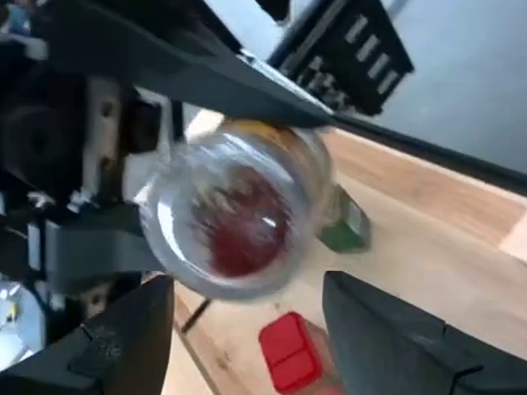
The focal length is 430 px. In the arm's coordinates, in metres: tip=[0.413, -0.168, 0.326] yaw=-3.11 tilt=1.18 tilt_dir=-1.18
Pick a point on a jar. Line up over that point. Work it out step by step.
Jar: at (230, 213)
Spot straight below the gripper: (252, 291)
Error right in the image ≈ 0.008 m (measured parallel to the ground, though from here the point appears left of the landing spot)
Error up in the image ≈ 0.010 m
Image right, in the arm's axes = (cos(yaw), sin(yaw)) = (cos(-3.11), sin(-3.11)) = (-1.000, -0.032)
Image up, in the arm's axes = (-sin(yaw), cos(yaw)) = (0.032, -1.000)
Move = error right × image right + error up × image up = 0.008 × (-1.000, -0.032) + 0.010 × (0.032, -1.000) = (-0.008, -0.010) m
New position = tip + move = (0.413, -0.168) + (-0.008, -0.010) = (0.405, -0.178) m
Length of the move = √((-0.008)² + (-0.010)²) = 0.013 m
Lined up already (within 0.02 m)? 0.013 < 0.02, so yes
